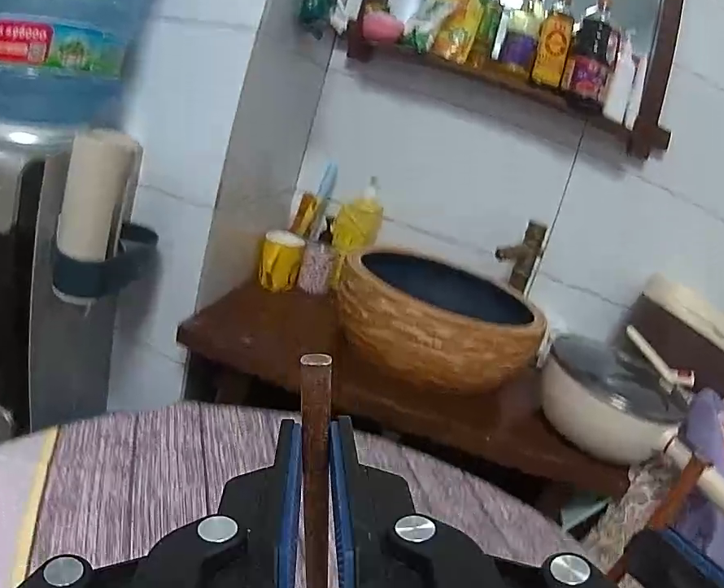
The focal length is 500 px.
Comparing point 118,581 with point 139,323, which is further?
point 139,323

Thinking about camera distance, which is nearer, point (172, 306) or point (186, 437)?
point (186, 437)

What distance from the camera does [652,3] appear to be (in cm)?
87.4

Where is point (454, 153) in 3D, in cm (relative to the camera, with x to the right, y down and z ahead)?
(20.8, -31.1, 106.7)

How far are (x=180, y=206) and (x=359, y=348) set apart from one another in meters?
0.38

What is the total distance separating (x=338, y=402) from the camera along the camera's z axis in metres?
0.73

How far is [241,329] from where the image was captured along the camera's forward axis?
2.671 feet

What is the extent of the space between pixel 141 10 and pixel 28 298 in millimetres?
488

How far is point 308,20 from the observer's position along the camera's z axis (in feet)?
2.54

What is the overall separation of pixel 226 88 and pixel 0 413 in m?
0.64

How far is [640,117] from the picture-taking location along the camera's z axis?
92.1 cm

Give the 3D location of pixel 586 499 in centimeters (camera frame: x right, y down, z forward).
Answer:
(39.8, 35.1, 75.2)

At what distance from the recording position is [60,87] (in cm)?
57.1

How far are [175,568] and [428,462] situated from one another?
0.59 meters

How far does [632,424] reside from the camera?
26.11 inches

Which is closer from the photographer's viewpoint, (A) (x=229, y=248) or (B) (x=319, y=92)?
(A) (x=229, y=248)

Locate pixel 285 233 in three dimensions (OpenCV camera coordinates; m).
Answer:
(-0.164, -0.133, 1.069)

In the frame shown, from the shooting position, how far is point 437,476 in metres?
0.59

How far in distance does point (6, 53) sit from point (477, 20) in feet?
2.82

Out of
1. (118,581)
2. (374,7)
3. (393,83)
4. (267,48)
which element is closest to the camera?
(118,581)

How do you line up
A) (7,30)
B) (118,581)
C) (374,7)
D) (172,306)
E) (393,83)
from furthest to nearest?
1. (393,83)
2. (374,7)
3. (172,306)
4. (7,30)
5. (118,581)

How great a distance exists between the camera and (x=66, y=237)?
588 mm

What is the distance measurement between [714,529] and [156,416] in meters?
0.85
